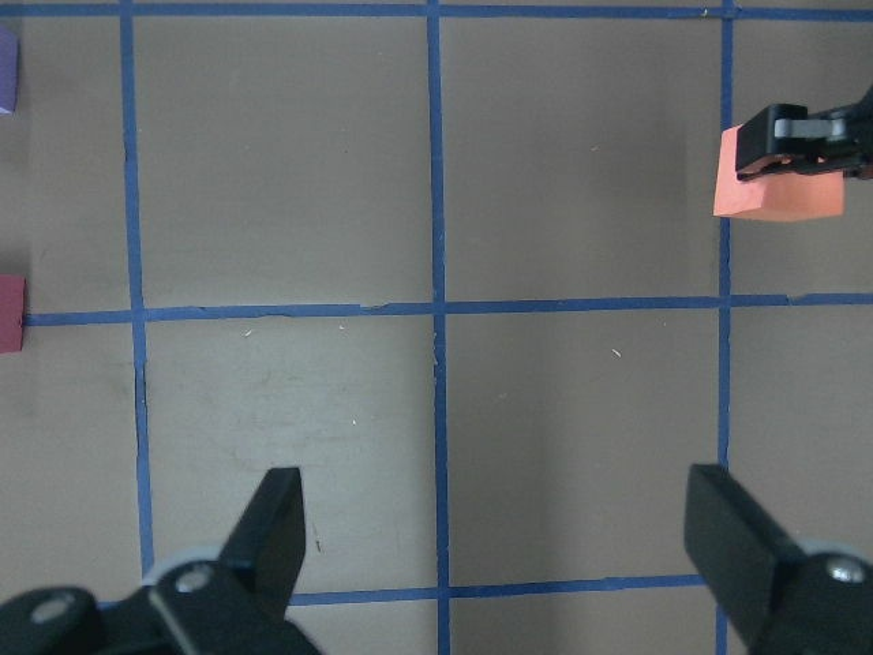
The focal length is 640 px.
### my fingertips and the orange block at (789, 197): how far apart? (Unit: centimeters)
33.5cm

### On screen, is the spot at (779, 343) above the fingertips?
yes

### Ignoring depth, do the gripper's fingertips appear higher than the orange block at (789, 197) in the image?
no

